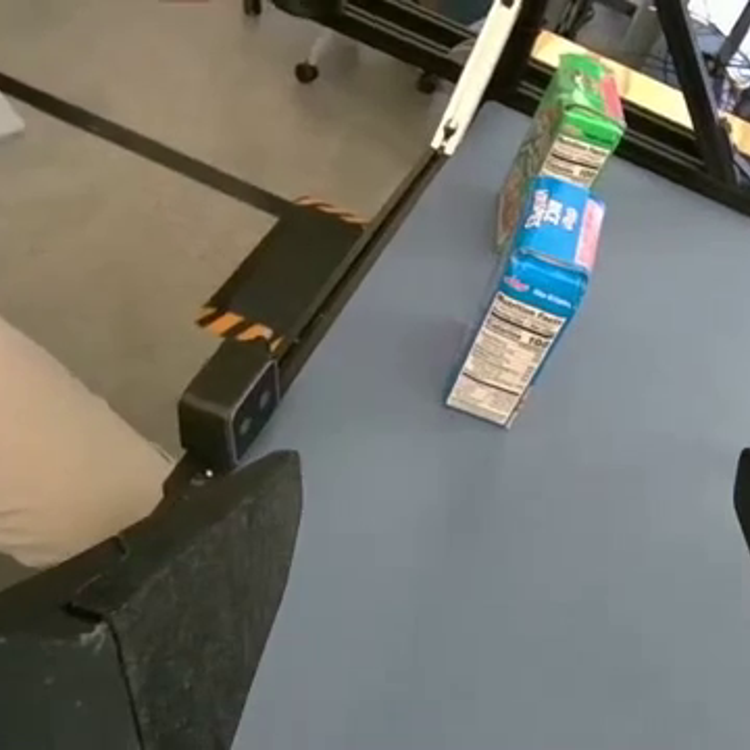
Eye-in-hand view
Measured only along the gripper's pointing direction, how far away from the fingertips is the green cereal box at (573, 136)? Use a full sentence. In the pointing direction, the distance still to close between the jaws and the green cereal box at (573, 136) is 13.7 inches.
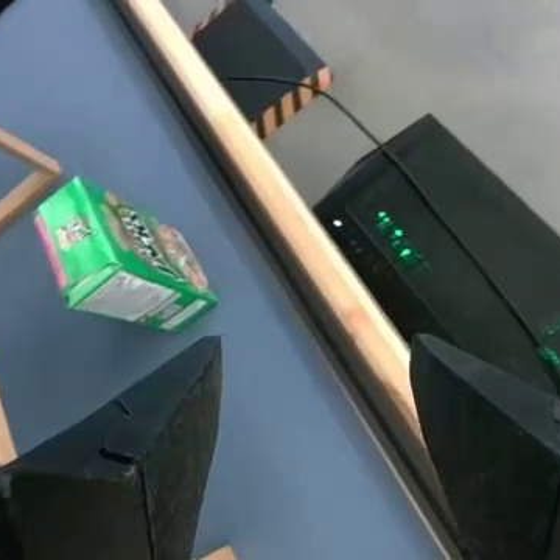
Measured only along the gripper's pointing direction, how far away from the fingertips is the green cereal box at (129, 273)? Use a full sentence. In the pointing direction, the distance still to close between the jaws and the green cereal box at (129, 273) is 7.3 inches.
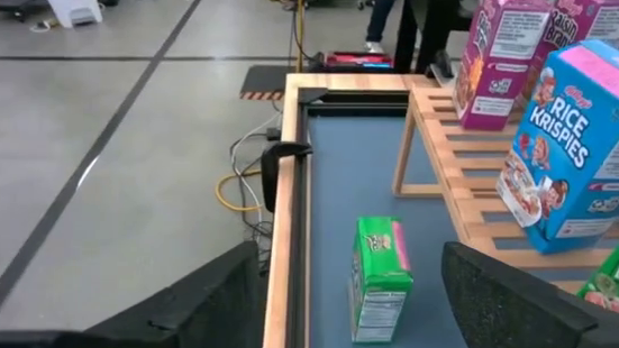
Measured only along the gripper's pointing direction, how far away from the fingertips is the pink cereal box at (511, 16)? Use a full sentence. In the pointing direction, the distance still to close between the jaws and the pink cereal box at (511, 16) is 9.0 inches.
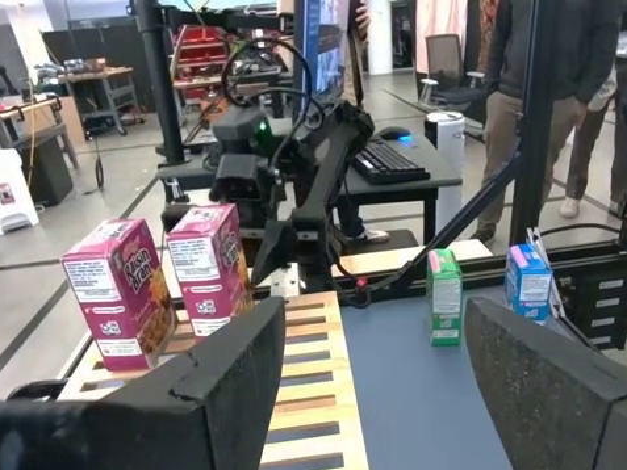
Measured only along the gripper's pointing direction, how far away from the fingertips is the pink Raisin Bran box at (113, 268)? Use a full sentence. In the pointing direction, the distance still to close between the jaws and the pink Raisin Bran box at (113, 268) is 8.3 inches.
